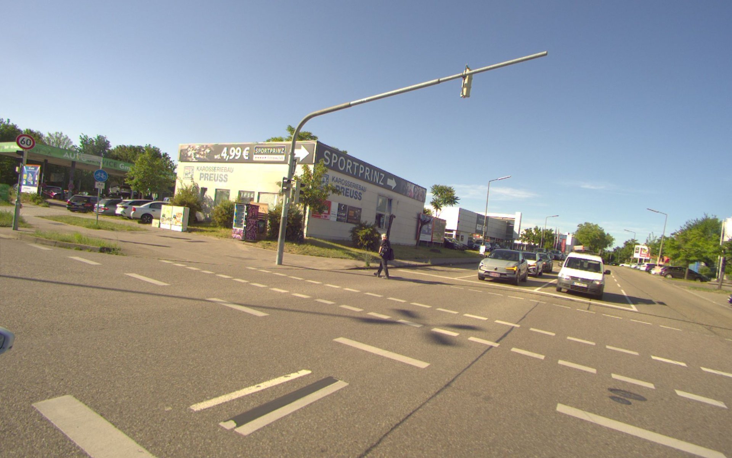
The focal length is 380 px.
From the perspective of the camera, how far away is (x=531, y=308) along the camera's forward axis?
36.1 feet

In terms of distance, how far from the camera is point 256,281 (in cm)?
1003

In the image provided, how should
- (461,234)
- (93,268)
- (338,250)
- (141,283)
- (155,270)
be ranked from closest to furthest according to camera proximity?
(141,283) → (93,268) → (155,270) → (338,250) → (461,234)

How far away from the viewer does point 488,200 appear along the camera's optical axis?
42473 millimetres

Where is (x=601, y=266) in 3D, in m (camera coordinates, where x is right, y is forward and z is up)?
(10.58, 17.06, -1.17)

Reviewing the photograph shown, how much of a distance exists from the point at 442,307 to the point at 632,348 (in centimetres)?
396

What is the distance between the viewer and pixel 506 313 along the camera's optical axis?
31.4 feet

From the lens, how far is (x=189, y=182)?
31033 millimetres

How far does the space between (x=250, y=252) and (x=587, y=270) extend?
15.7 meters

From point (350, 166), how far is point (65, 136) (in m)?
73.3

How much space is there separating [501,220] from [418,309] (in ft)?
226

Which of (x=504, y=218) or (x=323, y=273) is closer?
(x=323, y=273)

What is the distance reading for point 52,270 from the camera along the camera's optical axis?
8073 mm

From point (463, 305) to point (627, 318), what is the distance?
5602mm

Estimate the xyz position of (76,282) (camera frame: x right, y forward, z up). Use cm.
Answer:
(-557, 720, -79)

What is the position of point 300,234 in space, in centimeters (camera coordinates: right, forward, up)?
(-385, 2141, 27)

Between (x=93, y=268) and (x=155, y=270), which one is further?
(x=155, y=270)

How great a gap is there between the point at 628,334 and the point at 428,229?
3186 cm

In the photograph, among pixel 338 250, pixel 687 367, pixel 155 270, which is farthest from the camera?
pixel 338 250

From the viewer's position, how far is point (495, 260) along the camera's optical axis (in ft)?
59.4

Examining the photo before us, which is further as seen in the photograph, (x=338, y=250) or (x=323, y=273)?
(x=338, y=250)

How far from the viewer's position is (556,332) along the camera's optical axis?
26.7 ft

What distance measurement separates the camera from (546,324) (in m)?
8.94
